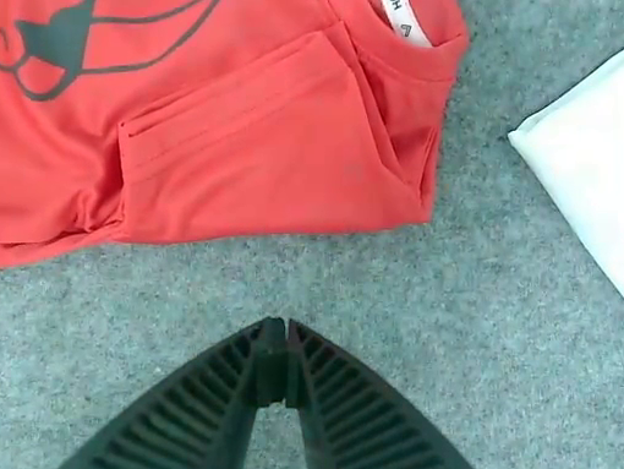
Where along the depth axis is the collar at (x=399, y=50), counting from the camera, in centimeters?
23.9 cm

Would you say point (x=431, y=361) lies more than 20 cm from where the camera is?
yes

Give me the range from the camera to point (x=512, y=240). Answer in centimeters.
26.4 cm

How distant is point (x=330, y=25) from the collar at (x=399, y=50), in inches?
1.2 in

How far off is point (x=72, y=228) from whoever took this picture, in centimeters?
24.1 cm

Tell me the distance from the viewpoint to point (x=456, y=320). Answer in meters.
0.262 m

